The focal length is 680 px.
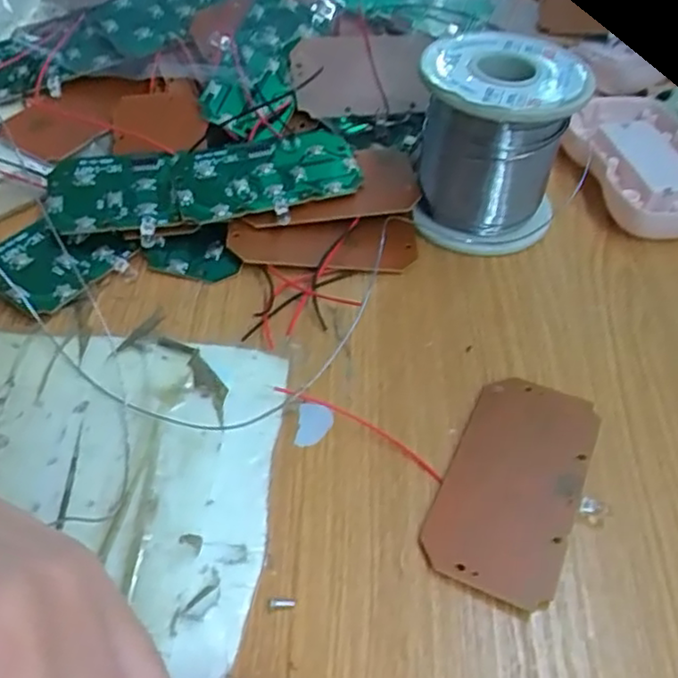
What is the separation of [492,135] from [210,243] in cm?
11.4

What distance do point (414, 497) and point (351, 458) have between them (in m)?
0.02

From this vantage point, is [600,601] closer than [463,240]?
Yes

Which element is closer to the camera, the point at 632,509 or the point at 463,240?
the point at 632,509

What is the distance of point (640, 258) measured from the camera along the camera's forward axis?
0.28 metres

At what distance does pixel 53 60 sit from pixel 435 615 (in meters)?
0.27

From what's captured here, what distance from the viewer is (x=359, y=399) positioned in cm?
22.5

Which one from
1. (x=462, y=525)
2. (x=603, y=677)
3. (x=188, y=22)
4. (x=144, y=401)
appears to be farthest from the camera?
(x=188, y=22)

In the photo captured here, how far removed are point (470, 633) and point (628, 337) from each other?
0.418 ft

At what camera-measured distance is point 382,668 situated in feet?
0.56

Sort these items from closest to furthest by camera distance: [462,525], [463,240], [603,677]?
[603,677], [462,525], [463,240]

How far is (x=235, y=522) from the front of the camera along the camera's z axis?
19.3cm

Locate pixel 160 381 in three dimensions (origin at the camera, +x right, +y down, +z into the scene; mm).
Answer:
(-59, 14, 225)

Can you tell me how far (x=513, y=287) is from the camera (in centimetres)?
26.3

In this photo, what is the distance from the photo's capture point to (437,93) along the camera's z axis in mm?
244

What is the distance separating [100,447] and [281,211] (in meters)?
0.11

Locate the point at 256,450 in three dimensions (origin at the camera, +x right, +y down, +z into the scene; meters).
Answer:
(-0.025, 0.035, 0.210)

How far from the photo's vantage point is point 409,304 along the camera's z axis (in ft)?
0.85

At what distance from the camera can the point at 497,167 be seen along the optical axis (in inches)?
10.00

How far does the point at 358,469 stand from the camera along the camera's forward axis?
0.685 feet

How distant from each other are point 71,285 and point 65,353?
3.1cm

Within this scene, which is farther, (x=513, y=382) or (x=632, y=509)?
(x=513, y=382)

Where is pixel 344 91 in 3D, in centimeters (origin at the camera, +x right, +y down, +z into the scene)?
(0.3, -10.8, 29.7)
